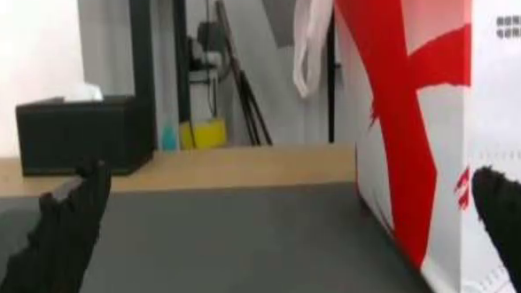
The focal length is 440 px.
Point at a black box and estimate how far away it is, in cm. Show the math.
Position in the image: (66, 135)
Endpoints: (19, 136), (154, 135)
Size in the image = √((154 − 19)² + (136 − 135)²) = 135 px
Real size ≈ 22.5 cm
Distance from the camera = focal length × real size / size in the image = 440 × 22.5 / 135 = 73.3 cm
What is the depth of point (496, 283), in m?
0.296
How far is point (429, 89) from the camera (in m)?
0.304
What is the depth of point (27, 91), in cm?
88.5
